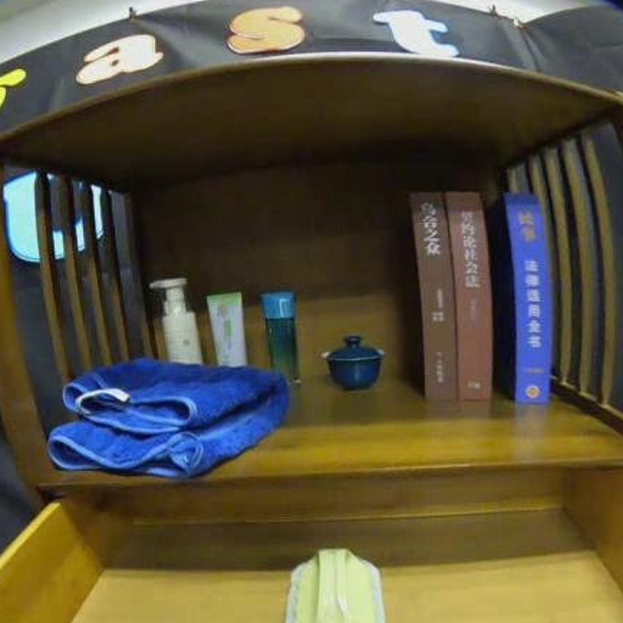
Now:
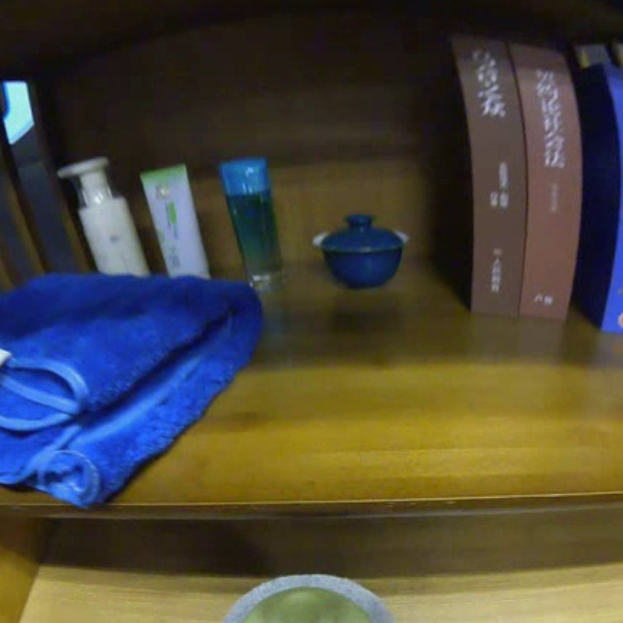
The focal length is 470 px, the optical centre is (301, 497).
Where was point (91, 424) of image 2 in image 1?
[192, 433]
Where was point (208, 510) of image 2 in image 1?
[264, 480]
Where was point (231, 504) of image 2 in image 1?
[279, 476]
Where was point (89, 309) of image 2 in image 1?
[183, 377]
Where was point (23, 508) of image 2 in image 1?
[128, 489]
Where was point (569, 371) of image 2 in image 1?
[497, 421]
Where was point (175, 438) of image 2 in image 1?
[241, 451]
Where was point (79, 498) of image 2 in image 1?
[186, 468]
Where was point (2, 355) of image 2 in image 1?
[125, 395]
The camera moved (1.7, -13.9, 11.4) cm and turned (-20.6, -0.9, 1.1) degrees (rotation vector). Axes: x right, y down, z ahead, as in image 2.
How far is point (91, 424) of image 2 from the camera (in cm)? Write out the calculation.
Same point in image 1: (192, 433)
Lens distortion: too large to triangulate
Depth by eye ≈ 20.4 cm
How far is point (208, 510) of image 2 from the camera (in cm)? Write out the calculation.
Same point in image 1: (264, 480)
Lens distortion: small
With the camera's turn undone = (264, 480) rotated by (20.6, 0.9, -1.1) degrees = (267, 302)
Parallax in y = 302 − 510 = -208 px
Pixels from centre = 302 − 497 = -195 px
Depth = (focal length × move down − pixels from centre × move ahead) / parallax = (470 × (-13.9) − (-195) × 11.4) / (-208) = (-6533 − (-2223)) / (-208) = -4310 / (-208) = 20.7 cm
